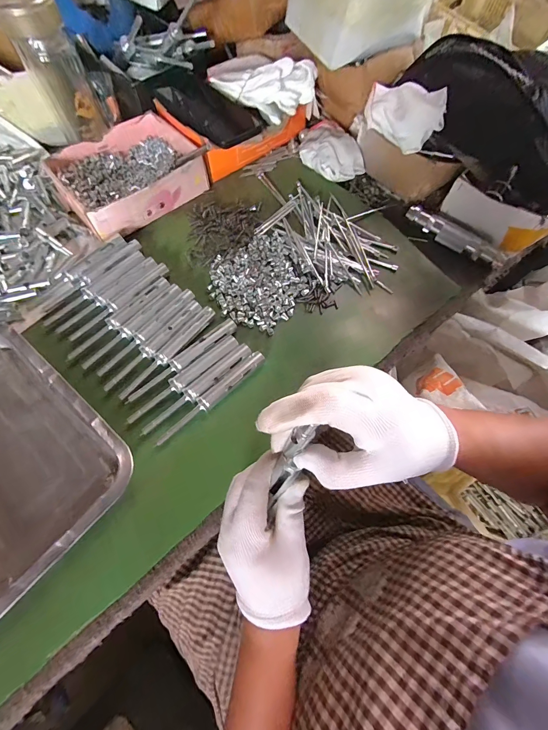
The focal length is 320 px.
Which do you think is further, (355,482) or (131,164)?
(131,164)

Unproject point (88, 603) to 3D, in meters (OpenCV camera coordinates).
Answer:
(-0.166, 0.214, 0.285)

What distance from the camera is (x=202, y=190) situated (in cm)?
46.6

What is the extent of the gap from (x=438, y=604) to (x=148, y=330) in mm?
364

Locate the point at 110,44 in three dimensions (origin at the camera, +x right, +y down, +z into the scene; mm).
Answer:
(-251, -493, 488)

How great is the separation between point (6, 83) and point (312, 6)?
1.336 ft

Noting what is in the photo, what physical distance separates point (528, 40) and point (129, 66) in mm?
1432

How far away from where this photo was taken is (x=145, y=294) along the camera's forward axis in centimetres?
39.3

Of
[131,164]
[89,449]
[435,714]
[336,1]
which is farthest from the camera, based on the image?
[131,164]

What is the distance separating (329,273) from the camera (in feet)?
1.349

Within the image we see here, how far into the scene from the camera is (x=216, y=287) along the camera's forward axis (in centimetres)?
40.8

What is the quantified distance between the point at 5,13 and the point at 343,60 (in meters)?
0.379

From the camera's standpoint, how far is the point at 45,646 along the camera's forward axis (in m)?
0.273

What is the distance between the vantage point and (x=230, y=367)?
36.1cm

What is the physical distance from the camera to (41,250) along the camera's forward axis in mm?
409

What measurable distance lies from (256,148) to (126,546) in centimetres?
52.7

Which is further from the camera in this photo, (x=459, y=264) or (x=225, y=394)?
(x=459, y=264)

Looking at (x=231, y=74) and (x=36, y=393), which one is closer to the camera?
(x=36, y=393)

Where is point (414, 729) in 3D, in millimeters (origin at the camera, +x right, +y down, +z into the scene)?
(77, 201, 175)

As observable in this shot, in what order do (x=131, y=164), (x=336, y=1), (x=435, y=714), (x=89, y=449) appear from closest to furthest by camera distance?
1. (x=435, y=714)
2. (x=89, y=449)
3. (x=336, y=1)
4. (x=131, y=164)

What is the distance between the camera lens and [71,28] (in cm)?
45.0

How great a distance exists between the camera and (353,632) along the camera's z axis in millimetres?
249

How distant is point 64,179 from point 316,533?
0.601 metres
